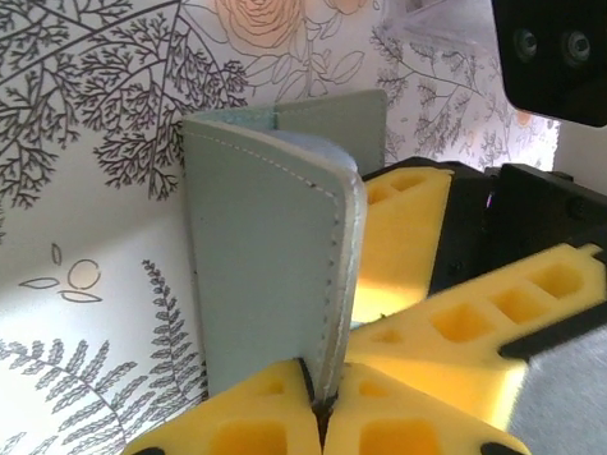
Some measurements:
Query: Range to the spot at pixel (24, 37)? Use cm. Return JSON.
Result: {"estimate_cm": 9.4}
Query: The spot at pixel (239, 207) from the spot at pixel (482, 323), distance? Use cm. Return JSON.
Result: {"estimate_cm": 5.4}
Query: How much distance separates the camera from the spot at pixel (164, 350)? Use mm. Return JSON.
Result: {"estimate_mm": 137}
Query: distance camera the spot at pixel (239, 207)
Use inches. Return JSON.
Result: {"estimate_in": 4.1}
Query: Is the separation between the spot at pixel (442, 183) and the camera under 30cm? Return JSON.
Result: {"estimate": true}
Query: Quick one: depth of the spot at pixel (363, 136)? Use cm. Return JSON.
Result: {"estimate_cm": 18.3}
